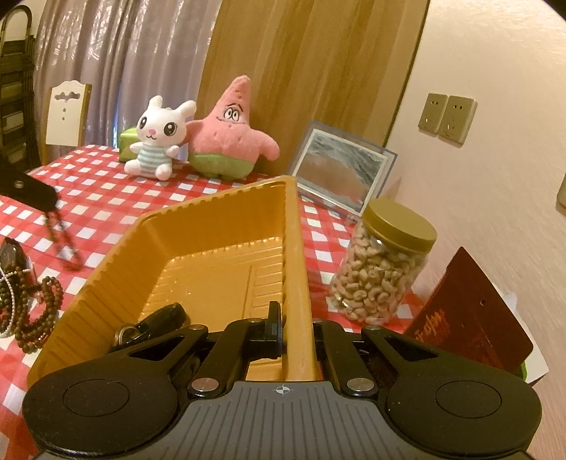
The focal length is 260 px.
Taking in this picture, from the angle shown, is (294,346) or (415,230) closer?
(294,346)

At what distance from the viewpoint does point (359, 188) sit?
534 millimetres

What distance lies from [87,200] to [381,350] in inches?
20.25

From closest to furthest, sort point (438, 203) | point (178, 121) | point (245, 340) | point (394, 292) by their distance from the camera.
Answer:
point (245, 340)
point (394, 292)
point (438, 203)
point (178, 121)

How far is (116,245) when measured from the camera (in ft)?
0.744

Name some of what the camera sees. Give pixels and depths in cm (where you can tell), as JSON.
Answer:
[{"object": "black watch", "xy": [159, 320], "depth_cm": 17.4}, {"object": "bead strand", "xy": [62, 241]}, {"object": "yellow tray", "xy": [219, 198], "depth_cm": 26.8}, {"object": "dark red packet", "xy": [471, 318], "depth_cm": 13.4}]

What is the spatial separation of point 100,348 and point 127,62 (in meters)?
1.674

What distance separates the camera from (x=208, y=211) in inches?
10.71

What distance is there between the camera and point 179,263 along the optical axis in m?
0.276

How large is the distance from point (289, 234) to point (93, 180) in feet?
1.673

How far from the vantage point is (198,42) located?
1.103 metres

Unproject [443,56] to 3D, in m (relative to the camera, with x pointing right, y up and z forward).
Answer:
(0.333, 0.392, 0.369)

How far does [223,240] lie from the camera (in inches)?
11.09

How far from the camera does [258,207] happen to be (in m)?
0.270

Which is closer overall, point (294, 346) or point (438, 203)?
point (294, 346)

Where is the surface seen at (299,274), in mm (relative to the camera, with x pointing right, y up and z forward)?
(8, -15, 128)

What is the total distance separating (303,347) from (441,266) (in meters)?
0.358

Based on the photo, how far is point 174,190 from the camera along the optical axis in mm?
492
